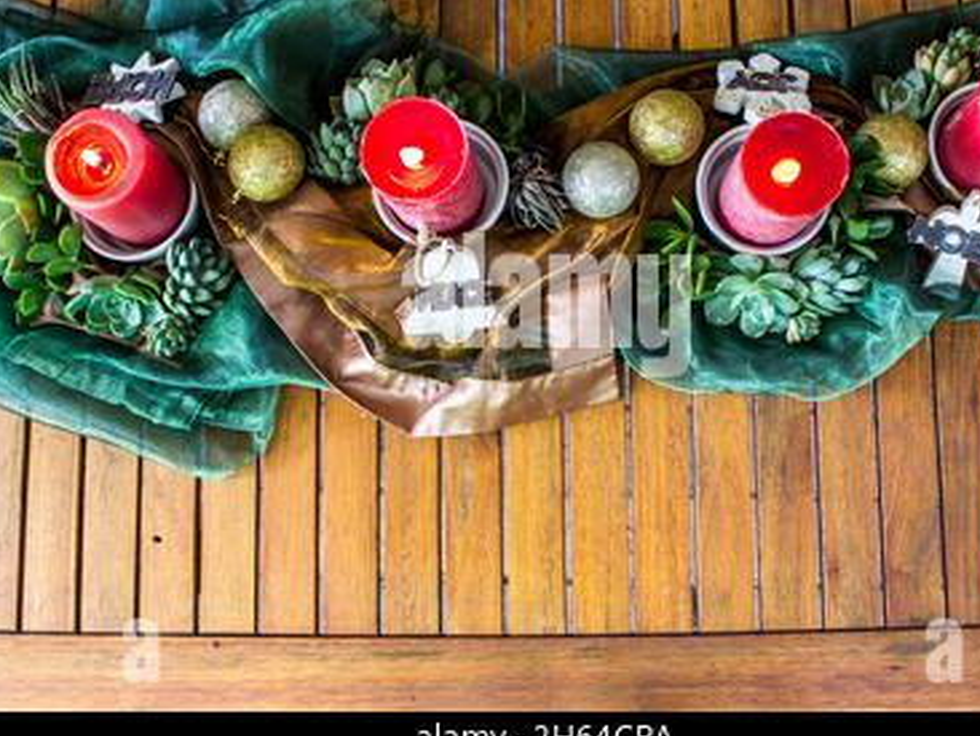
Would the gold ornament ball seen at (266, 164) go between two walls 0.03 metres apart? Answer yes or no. No.
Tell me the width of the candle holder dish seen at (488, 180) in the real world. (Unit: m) 0.11 metres.
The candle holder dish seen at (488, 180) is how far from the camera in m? 1.30 metres.
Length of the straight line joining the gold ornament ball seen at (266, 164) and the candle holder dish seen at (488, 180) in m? 0.18 metres.
